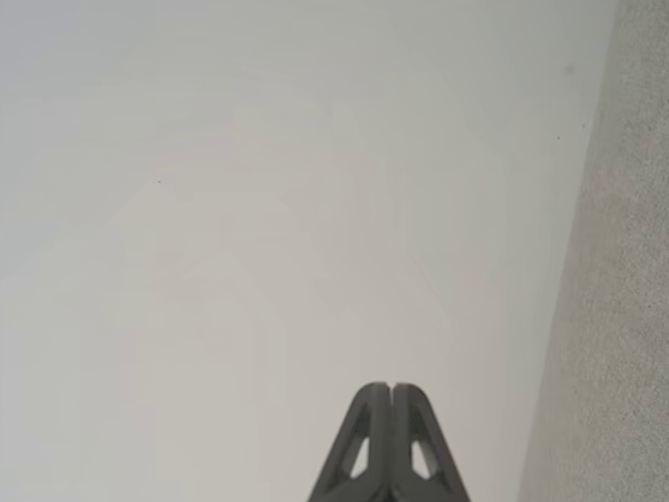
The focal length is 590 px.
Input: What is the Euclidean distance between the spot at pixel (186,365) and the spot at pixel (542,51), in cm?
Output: 48.5 centimeters.
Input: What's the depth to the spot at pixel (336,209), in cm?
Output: 59.8 centimeters.
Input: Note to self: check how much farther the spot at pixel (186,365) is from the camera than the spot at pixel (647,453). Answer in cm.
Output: 42.3 centimeters.
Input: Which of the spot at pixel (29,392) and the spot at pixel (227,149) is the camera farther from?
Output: The spot at pixel (29,392).
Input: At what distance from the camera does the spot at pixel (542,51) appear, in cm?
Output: 54.2 centimeters.
